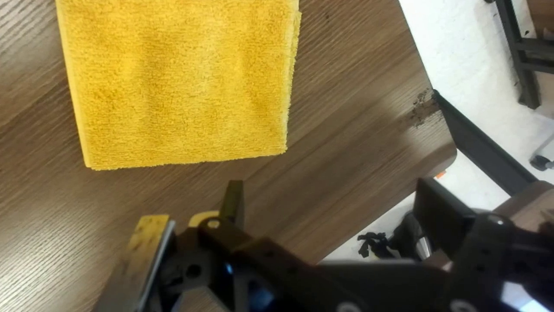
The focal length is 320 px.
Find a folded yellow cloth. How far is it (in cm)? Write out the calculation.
Pixel: (181, 82)
Endpoints: (68, 85), (291, 85)
Apparent size = 291 - 68 = 223 px
Actual size ≈ 18.6 cm
Distance = focal length × actual size / apparent size = 320 × 18.6 / 223 = 26.7 cm
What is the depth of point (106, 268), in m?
0.338
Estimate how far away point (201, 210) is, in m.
0.338
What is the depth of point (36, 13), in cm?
23.4
